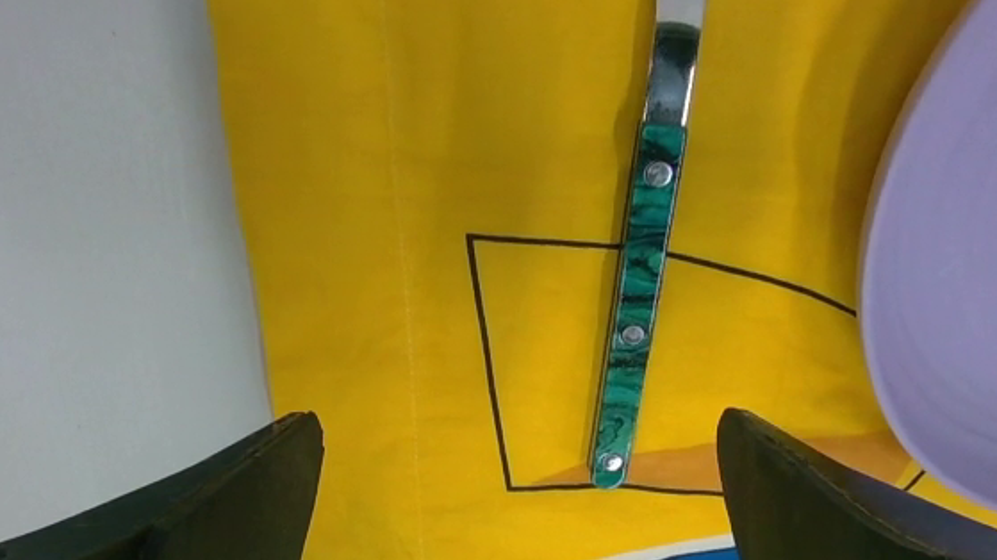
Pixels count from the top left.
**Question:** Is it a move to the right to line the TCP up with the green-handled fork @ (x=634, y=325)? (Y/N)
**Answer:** Y

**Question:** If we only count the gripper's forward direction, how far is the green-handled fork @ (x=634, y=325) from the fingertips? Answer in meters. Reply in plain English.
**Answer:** Around 0.049 meters to go.

